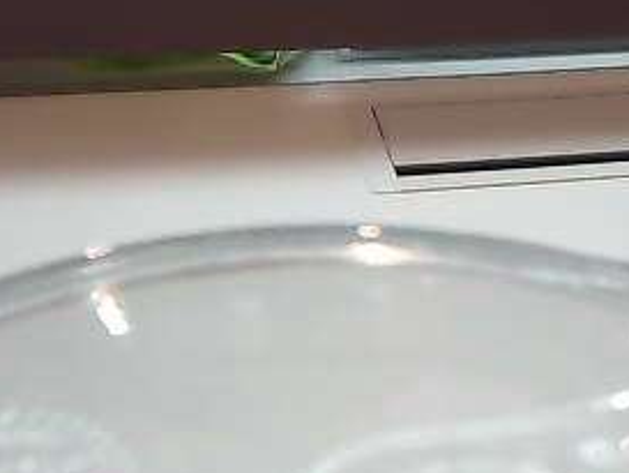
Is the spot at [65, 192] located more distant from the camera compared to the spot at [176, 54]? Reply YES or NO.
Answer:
NO.
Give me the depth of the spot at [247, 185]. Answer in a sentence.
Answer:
From the viewpoint of this photo, the spot at [247, 185] is 47.5 cm away.
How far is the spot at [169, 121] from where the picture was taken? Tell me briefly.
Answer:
The spot at [169, 121] is at a depth of 55.1 cm.
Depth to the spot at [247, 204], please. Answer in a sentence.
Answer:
In camera coordinates, the spot at [247, 204] has a depth of 45.7 cm.
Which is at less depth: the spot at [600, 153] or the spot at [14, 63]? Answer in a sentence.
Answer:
In the comparison between the spot at [600, 153] and the spot at [14, 63], the closer to the camera is the spot at [600, 153].
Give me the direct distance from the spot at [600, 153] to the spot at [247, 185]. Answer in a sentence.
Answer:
The actual distance between the spot at [600, 153] and the spot at [247, 185] is close to 16.8 cm.
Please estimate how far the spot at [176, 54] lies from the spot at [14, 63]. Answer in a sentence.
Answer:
The real-world distance between the spot at [176, 54] and the spot at [14, 63] is approximately 8.5 cm.
